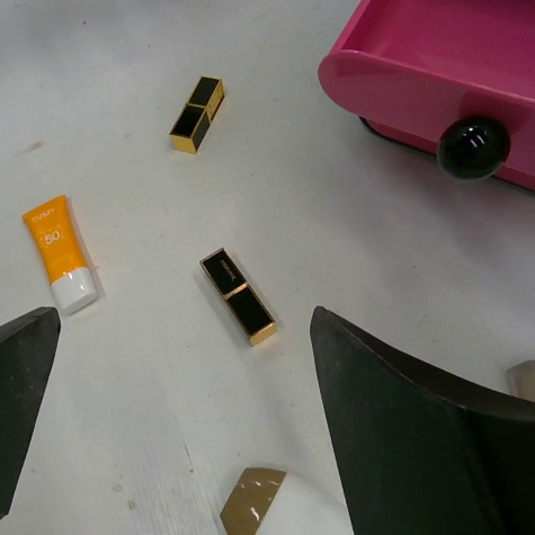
> How far away along the pointing direction is the tube at (50, 224) from the gripper fingertips (metres)? Format: JSON
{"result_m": 0.202}
> teleop check: sideways distance from claw to the tube at (50, 224) (metres)? Format: JSON Count left as positive.
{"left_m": 0.132}
